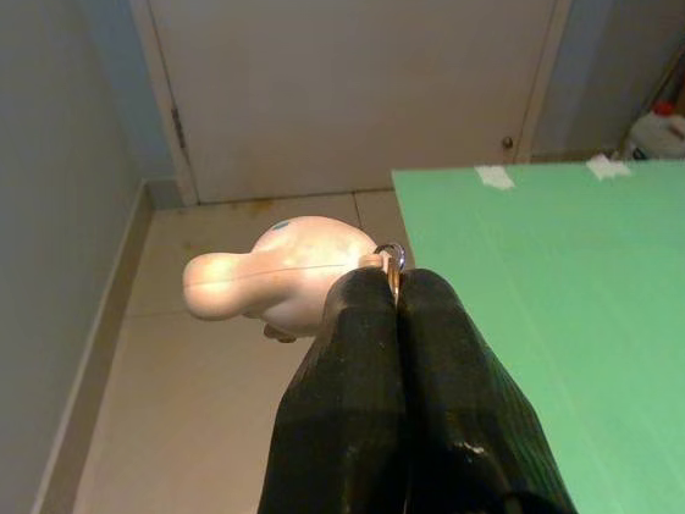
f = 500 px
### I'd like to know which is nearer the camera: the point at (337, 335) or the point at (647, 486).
the point at (337, 335)

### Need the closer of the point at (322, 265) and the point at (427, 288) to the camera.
the point at (427, 288)

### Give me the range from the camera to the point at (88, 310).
88.5 cm

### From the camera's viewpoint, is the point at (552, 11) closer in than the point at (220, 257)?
no

